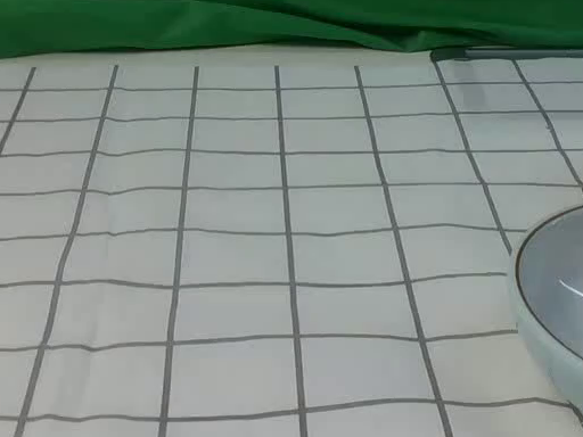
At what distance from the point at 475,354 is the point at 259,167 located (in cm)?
16.8

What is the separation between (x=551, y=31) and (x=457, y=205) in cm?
20.8

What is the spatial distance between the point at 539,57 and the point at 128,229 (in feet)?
0.987

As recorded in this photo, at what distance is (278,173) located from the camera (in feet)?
1.642

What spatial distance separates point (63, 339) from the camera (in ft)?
1.268

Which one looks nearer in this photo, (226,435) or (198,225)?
(226,435)

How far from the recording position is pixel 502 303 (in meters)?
0.408

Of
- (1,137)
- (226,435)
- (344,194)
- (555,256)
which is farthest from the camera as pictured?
(1,137)

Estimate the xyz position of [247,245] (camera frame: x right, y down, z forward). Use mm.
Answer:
(-19, 12, 445)

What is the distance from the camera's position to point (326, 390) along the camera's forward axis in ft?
1.188

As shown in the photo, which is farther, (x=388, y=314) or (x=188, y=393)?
(x=388, y=314)

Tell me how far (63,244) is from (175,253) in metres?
0.050

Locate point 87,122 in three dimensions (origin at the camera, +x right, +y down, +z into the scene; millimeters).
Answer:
(-108, -51, 548)

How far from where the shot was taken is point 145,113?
1.826ft

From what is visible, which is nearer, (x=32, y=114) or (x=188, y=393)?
(x=188, y=393)

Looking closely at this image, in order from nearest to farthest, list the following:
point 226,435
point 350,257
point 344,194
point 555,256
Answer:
point 226,435 < point 555,256 < point 350,257 < point 344,194

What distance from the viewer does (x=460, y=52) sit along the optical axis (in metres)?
0.632

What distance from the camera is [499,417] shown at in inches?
13.81

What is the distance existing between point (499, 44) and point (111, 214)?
0.964 feet

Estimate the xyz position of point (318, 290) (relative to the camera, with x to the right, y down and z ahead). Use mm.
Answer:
(11, 29, 415)

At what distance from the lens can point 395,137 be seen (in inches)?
21.08

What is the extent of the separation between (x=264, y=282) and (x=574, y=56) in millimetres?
306

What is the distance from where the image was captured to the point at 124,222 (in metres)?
0.459
